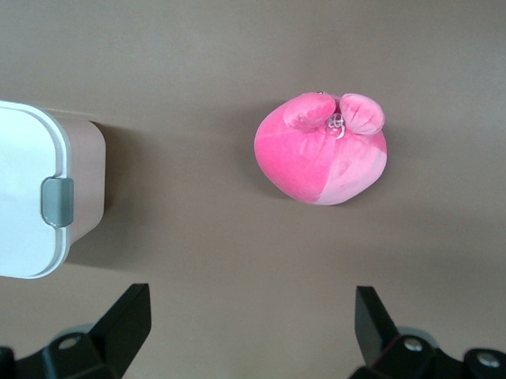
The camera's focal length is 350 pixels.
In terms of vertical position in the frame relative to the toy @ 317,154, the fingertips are further down.
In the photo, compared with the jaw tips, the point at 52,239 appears higher.
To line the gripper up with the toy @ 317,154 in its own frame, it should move 6 cm right and 5 cm up.
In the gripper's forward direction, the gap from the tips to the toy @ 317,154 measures 26 cm.
